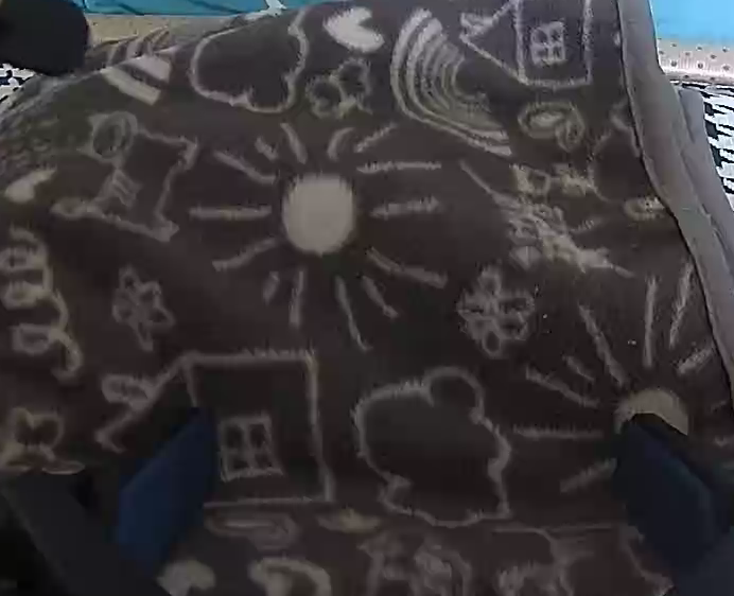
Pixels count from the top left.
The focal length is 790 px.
[request] Work out how far the spot at [101, 252] is from the camera's viewpoint. Use cm. Digits only.
[reply] 15.9
[request] Compute the norm of the vector from the spot at [524, 423] to the spot at [700, 38]. Use cm. Digits only.
[reply] 29.7
[request] Taking the spot at [343, 121] as the closer one, how much farther is the spot at [700, 38]? Use cm. Digits only.
[reply] 18.3
[request] From where the camera stands, is the spot at [524, 423] or the spot at [501, 126] closer?
[reply] spot at [524, 423]
[request] The spot at [179, 152] closer than 10 centimetres to the lens?
[reply] no
[request] At what distance from the camera does the spot at [16, 342] appear? Use cm. Digits only.
[reply] 15.3
[request] How far from the spot at [501, 126] is the spot at [343, 121]? Use cm. Digits only.
[reply] 3.7
